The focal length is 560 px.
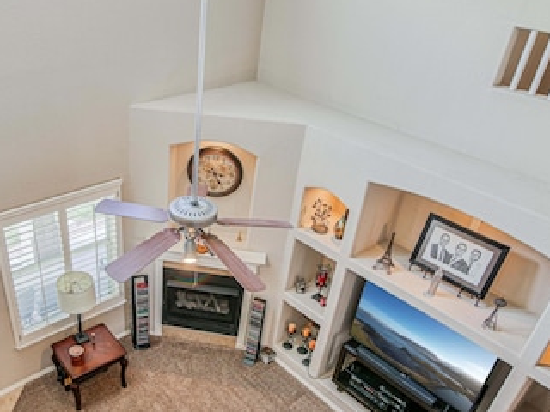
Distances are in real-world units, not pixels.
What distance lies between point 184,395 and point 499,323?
3043mm

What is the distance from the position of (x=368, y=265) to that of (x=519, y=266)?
46.8 inches

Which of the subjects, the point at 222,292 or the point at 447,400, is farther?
the point at 222,292

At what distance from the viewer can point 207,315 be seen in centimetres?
637

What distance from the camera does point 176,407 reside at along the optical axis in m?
5.55

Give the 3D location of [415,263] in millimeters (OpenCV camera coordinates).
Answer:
(1202, 521, 5216)

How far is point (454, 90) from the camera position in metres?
4.97

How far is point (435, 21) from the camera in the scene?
16.3 ft

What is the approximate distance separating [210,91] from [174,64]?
0.57 m

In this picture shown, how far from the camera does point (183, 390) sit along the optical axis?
5762mm

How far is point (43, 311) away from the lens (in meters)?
5.43

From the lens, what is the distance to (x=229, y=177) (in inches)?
225

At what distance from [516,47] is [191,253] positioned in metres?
3.05

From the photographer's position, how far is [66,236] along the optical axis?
526 cm

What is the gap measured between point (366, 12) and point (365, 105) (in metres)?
0.83

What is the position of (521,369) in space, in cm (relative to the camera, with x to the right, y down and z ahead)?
(181, 124, 451)

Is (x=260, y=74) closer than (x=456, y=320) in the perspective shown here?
No

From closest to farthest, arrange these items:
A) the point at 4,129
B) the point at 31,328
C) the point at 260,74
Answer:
the point at 4,129 → the point at 31,328 → the point at 260,74

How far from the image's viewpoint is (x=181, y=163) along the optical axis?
5.64 meters

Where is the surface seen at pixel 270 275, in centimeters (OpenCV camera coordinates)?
(-7, 74, 593)

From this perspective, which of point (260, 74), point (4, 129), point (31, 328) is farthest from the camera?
point (260, 74)

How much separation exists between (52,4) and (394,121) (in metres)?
3.17
